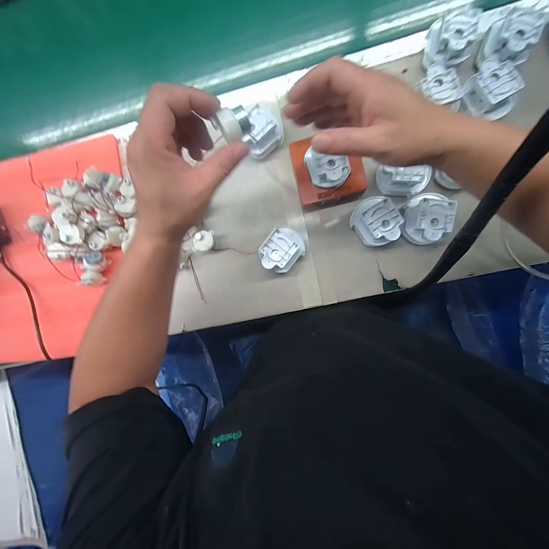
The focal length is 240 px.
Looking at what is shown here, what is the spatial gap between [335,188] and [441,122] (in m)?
0.178

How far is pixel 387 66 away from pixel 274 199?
0.887 ft

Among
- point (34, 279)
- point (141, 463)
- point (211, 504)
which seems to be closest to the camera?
point (211, 504)

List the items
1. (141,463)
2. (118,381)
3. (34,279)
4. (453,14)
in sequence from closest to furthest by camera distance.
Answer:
(141,463) < (118,381) < (453,14) < (34,279)

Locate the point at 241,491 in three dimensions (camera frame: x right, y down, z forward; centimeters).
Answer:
(-2.5, 16.3, 18.4)

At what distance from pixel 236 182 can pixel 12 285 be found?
17.60 inches

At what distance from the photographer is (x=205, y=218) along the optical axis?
1.375 feet

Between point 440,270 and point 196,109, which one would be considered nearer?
point 196,109

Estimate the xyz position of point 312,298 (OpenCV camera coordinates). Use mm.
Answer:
(61, 39, 396)

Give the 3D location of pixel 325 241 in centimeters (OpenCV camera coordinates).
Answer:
(8.3, -5.4, 39.5)

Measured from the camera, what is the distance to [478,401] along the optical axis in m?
0.198

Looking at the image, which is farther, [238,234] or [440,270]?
[238,234]

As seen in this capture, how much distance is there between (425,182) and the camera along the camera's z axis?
34.4 cm

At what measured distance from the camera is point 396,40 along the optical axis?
1.251 feet

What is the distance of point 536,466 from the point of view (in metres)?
0.148

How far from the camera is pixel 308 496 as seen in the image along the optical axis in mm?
172

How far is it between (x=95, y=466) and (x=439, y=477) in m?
0.276

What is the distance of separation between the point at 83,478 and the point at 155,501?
7.5 centimetres

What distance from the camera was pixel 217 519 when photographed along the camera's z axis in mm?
169

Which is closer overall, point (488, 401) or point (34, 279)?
point (488, 401)

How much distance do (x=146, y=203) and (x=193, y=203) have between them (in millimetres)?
38

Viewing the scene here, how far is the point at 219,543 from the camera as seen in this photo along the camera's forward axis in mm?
157

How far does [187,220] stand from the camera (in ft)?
0.767
